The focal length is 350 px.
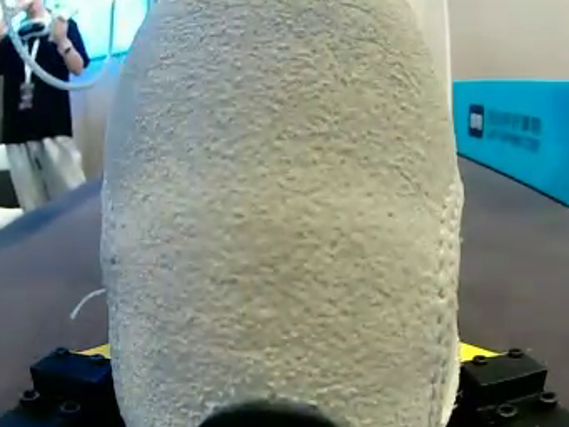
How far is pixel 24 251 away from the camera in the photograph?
0.814ft

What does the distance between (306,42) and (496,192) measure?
0.397m

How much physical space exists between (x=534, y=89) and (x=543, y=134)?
61 millimetres

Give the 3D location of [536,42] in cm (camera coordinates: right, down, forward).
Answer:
(135.5, -91.7, 136.5)

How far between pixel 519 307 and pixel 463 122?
1.642 ft

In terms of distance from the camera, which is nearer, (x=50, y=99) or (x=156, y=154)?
(x=156, y=154)

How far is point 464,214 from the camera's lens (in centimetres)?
30.2

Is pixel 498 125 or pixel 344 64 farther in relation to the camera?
pixel 498 125

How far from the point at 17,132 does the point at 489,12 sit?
239.0 centimetres

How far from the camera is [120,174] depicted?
0.061m

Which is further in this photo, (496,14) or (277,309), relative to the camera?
(496,14)

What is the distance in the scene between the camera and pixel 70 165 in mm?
1340

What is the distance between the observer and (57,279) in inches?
8.11

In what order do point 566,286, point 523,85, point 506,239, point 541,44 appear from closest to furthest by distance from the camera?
point 566,286
point 506,239
point 523,85
point 541,44

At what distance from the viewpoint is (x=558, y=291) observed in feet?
0.541

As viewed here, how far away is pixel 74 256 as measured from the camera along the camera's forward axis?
0.243 metres

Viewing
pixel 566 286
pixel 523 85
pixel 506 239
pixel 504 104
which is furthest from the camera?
pixel 504 104

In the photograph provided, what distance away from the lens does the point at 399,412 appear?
0.165 ft

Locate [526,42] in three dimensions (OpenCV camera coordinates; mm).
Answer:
(1301, -917, 1396)

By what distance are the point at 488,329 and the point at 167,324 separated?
158 millimetres

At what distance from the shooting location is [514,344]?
0.435 feet

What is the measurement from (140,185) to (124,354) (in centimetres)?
3.2

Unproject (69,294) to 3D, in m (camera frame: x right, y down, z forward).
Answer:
(-0.137, 0.052, 0.189)
